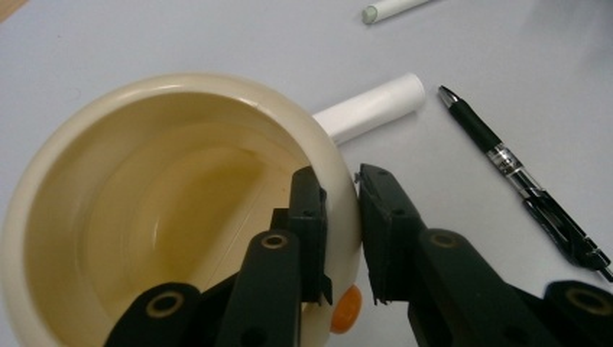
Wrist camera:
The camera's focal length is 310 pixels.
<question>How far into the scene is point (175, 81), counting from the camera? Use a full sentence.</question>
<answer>The z-distance from the camera to point (175, 81) is 0.099 m.</answer>
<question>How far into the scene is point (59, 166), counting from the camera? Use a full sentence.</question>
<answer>The z-distance from the camera to point (59, 166) is 0.095 m.</answer>
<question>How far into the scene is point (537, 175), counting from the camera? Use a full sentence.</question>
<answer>The z-distance from the camera to point (537, 175) is 0.198 m.</answer>
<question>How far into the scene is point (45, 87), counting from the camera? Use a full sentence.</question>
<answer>The z-distance from the camera to point (45, 87) is 0.225 m.</answer>
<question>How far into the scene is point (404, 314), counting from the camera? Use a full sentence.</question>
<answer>The z-distance from the camera to point (404, 314) is 0.173 m.</answer>
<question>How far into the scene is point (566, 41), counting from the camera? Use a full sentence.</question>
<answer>The z-distance from the camera to point (566, 41) is 0.233 m.</answer>
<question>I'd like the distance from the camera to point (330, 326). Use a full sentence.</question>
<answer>Point (330, 326) is at a depth of 0.084 m.</answer>
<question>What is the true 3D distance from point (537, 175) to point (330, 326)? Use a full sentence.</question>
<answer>Point (537, 175) and point (330, 326) are 0.185 m apart.</answer>
